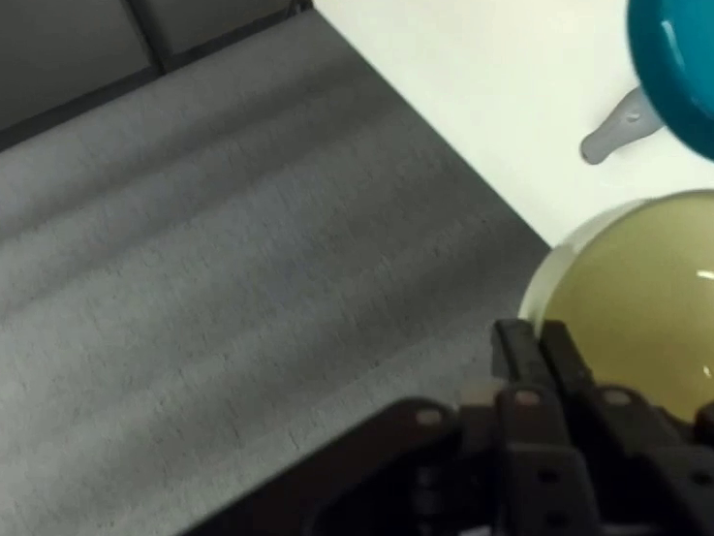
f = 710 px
1. Please tell me the depth of point (654, 141) as seen from the camera. Give it in centimetres. Reply in plain English.
From the look of it, point (654, 141) is 41.4 centimetres from the camera.
2. Looking at this photo, what's the depth of the bowl at (702, 302)? Give it in centimetres. Reply in plain English.
The distance between the lens and the bowl at (702, 302) is 17.6 centimetres.
3. Measure point (630, 139) to the bowl at (702, 302), straight line. Give it in centimetres. Reply in plain English.
The bowl at (702, 302) lies at a distance from point (630, 139) of about 24.9 centimetres.
4. How far does the camera sit from point (251, 247)? Give it in centimetres. Reply in plain English.
The distance between the lens and point (251, 247) is 116.5 centimetres.
5. What's the z-distance of point (289, 473) from the camera? Give it in centimetres. Reply in plain English.
Looking through the camera, point (289, 473) is about 10.7 centimetres away.
6. Tell me whether point (68, 405) is closer to the camera than point (701, 62).
Nope.
7. camera to point (94, 78) distance pls
Give it in centimetres. Reply in plain English.
The camera is separated from point (94, 78) by 225.0 centimetres.
8. What's the distance from my viewpoint to point (630, 139)? Give it in centimetres. Reply in plain English.
In camera coordinates, point (630, 139) has a depth of 40.0 centimetres.
